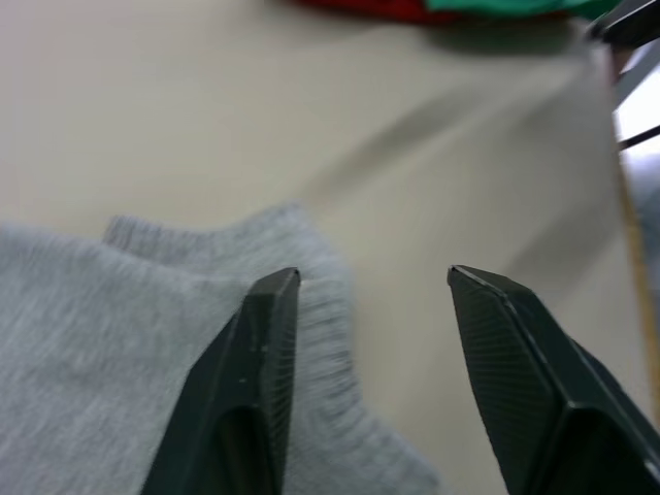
Which one is deeper in the image, point (28, 344) or point (292, 199)? point (292, 199)
Guess how far point (613, 186) is from the lens. 8.0 in
Which one is closer to the lens, point (516, 476) or point (540, 260), in this image? point (516, 476)
